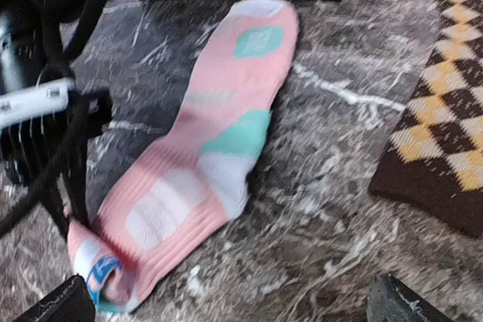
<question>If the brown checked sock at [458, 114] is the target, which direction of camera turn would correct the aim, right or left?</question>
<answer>right</answer>
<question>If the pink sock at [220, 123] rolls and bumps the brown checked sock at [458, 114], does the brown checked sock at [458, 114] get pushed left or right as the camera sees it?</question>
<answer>right</answer>
